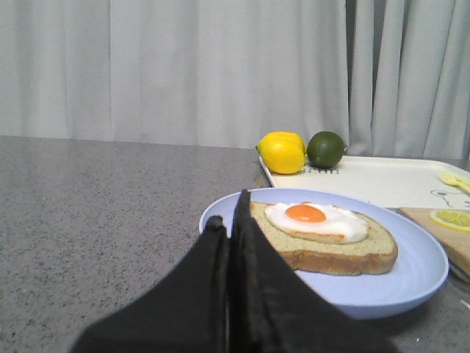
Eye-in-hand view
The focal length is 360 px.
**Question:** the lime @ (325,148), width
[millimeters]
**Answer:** Around 64 mm

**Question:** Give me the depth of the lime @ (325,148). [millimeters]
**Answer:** Around 645 mm

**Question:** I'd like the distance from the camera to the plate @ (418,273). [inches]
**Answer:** Around 12.6 in

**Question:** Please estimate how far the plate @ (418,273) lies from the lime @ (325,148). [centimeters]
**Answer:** Around 34.5 cm

